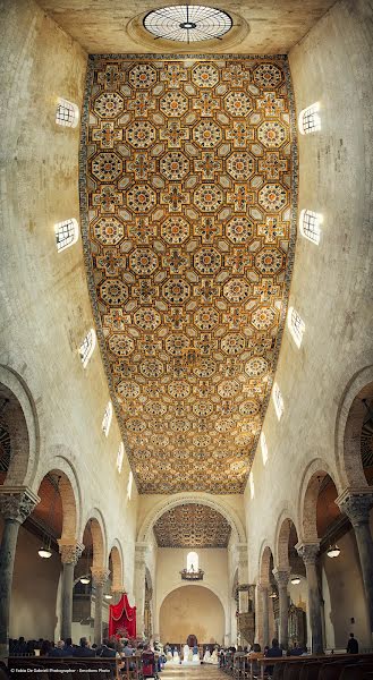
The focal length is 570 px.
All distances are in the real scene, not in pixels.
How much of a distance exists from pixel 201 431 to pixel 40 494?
7519mm

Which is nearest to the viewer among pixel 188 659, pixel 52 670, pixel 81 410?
pixel 52 670

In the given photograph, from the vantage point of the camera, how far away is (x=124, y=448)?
2341 centimetres

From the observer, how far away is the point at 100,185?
13.9 meters

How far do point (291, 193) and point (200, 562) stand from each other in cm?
3253

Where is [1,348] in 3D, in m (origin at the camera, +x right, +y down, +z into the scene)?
(-3.14, 0.14, 9.73)

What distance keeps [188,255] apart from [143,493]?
55.6ft

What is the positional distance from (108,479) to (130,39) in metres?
13.8

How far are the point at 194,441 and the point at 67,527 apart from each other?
9241 mm

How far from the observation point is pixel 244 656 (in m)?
17.9

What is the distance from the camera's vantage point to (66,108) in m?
12.1

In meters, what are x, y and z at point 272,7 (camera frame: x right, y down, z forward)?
(1.58, -6.11, 10.51)

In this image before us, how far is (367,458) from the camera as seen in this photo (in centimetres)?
1491

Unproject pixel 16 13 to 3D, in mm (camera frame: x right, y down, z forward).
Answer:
(-2733, -5257, 9195)

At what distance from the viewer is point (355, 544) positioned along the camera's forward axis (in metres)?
19.3

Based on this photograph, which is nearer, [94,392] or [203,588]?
[94,392]

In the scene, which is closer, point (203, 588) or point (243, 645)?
point (243, 645)

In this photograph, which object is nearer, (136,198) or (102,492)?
(136,198)

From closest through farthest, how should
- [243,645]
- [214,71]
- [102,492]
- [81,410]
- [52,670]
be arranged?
[52,670] → [214,71] → [81,410] → [102,492] → [243,645]

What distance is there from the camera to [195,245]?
1517cm

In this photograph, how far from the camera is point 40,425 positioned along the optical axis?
463 inches

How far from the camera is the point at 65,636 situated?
14180mm

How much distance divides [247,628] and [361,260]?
20885mm
